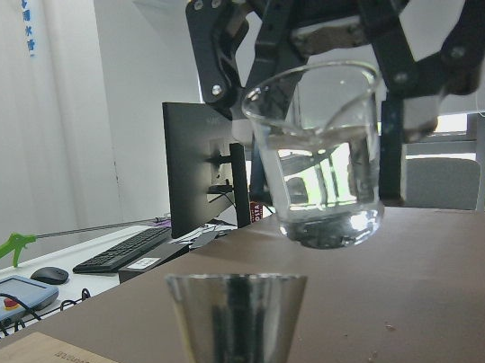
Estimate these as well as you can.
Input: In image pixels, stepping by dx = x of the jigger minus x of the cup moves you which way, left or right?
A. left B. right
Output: A. left
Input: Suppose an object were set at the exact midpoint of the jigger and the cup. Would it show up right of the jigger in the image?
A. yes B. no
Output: A. yes
